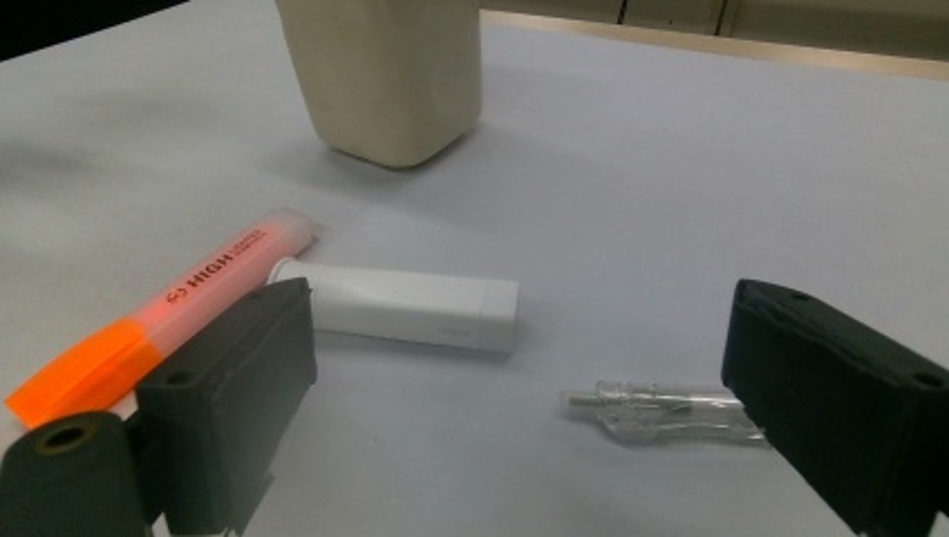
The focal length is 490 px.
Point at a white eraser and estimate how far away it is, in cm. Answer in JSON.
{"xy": [410, 307], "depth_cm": 16.5}
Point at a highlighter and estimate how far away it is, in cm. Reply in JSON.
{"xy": [83, 381], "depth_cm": 15.7}
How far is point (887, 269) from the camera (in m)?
0.19
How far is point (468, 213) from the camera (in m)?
0.23
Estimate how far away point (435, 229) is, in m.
0.23
